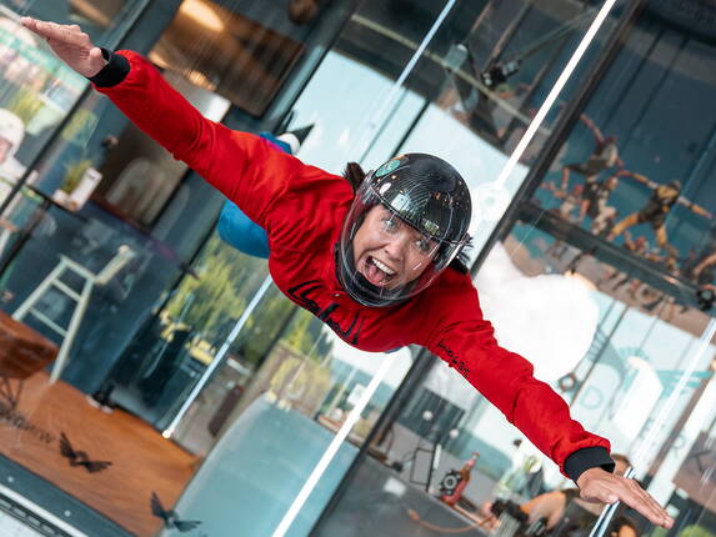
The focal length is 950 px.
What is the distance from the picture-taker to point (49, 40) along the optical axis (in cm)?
198

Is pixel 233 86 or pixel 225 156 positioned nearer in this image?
pixel 225 156

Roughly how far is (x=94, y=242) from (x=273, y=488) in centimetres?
127

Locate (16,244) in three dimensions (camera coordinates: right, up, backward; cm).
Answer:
(-142, 10, -397)

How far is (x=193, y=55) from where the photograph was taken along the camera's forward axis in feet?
13.3

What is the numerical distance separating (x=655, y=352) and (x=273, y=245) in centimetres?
203

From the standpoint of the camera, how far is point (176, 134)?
2.14 meters

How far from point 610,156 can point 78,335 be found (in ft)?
7.78

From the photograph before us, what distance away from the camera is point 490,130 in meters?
3.96

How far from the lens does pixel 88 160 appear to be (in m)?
4.01

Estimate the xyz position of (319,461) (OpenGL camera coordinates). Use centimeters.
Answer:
(-16, -78, -385)

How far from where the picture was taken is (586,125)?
402 cm

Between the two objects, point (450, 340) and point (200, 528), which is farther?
point (200, 528)

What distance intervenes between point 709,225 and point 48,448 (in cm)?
287

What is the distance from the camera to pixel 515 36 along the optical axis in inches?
159

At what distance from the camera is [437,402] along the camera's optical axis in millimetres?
3911

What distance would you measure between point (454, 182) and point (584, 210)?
1.88 meters

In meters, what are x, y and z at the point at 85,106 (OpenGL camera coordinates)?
(-1.14, 0.68, -4.00)

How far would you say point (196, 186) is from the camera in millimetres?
4007

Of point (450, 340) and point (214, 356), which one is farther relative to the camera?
point (214, 356)

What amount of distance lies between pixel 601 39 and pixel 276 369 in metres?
1.95
